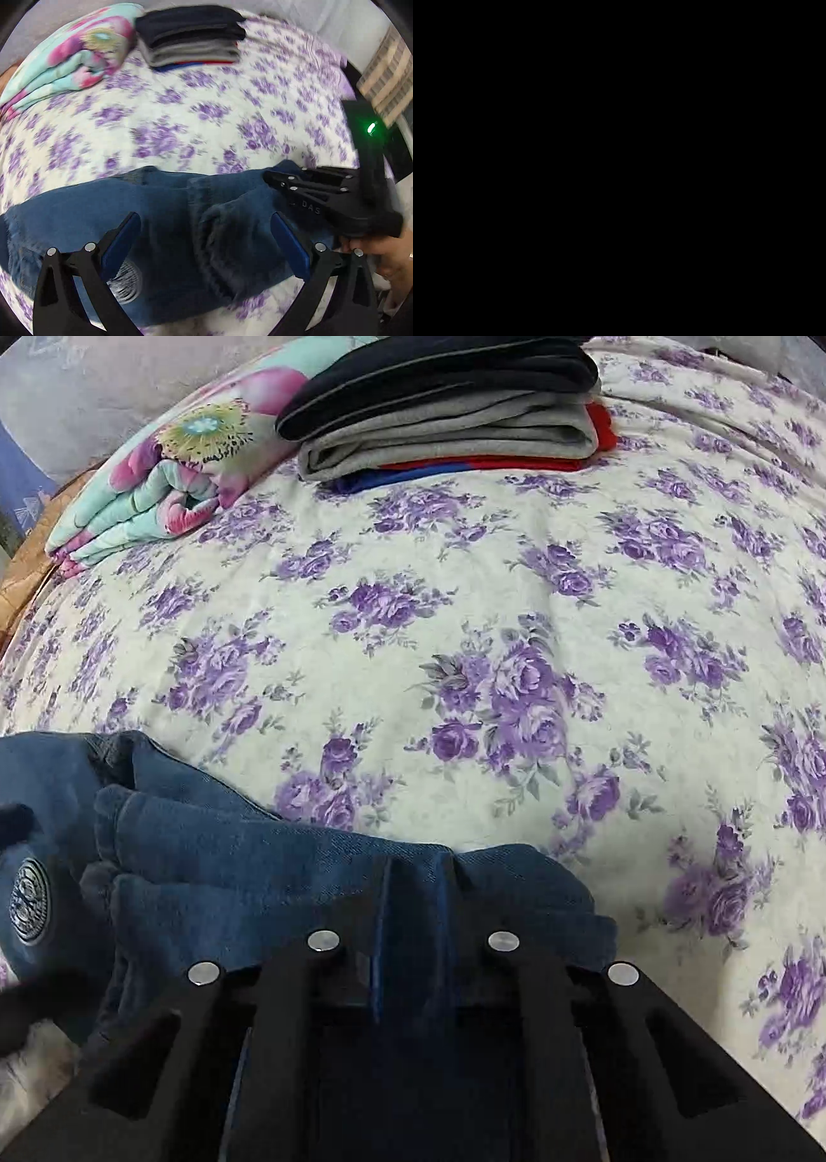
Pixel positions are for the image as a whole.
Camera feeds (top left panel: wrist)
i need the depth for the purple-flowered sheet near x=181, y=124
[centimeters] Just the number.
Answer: 22.2
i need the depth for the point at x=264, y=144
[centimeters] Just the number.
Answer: 23.2
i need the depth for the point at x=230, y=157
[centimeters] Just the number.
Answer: 21.4
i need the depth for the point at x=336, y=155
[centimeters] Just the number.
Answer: 26.8
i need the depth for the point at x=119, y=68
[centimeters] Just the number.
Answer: 23.6
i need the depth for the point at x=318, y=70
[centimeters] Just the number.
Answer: 47.4
